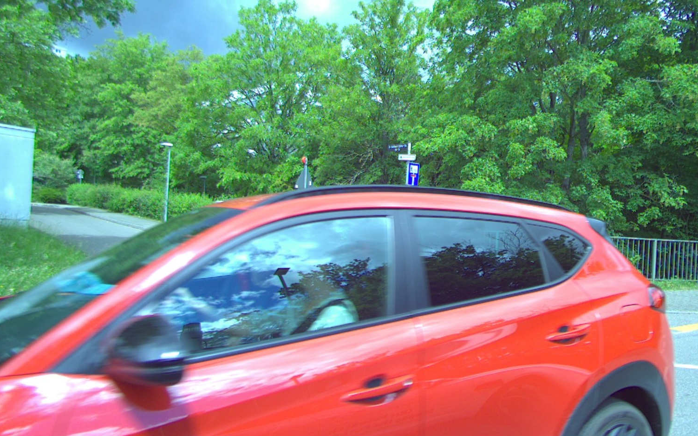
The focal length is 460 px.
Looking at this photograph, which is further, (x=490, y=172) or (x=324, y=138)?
(x=324, y=138)

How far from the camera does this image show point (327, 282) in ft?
9.02

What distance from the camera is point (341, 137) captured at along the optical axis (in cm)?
2427

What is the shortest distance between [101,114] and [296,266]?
55704 mm

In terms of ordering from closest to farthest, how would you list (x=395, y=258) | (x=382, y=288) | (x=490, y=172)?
(x=395, y=258) < (x=382, y=288) < (x=490, y=172)

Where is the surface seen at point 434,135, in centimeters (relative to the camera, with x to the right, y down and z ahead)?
(277, -254, 1456)

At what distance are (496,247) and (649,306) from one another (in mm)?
936

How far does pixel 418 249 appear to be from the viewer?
2.11 meters

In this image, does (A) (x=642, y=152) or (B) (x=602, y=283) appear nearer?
(B) (x=602, y=283)

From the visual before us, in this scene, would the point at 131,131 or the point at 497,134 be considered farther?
the point at 131,131

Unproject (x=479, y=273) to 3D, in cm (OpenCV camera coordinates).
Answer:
(56, 23, 192)

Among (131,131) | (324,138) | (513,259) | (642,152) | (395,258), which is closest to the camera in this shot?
(513,259)

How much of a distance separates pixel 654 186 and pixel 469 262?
12.8 meters

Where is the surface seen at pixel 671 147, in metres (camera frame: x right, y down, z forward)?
(10.59, -2.22, 14.53)

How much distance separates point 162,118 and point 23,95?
13.9 m

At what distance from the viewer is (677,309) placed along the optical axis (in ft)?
7.77

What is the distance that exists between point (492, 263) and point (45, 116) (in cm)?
2803

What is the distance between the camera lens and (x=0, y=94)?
22416 mm

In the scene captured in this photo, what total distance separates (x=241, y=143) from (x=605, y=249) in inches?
1027

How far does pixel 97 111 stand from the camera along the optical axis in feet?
180

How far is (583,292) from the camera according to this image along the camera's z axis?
2.10 meters

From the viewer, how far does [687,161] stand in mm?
14508

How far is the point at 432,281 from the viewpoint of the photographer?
2.21 meters
